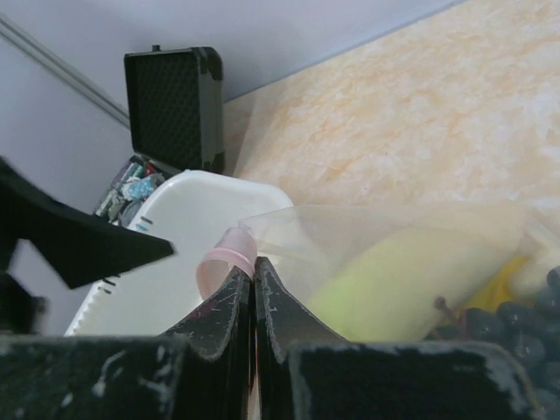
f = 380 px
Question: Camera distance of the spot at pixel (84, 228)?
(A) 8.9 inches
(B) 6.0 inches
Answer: (A) 8.9 inches

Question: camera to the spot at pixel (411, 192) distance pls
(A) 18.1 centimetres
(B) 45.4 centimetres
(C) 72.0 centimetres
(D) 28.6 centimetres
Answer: (B) 45.4 centimetres

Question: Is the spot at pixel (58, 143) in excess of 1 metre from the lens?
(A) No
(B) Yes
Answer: (A) No

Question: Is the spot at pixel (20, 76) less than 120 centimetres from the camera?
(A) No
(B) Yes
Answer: (B) Yes

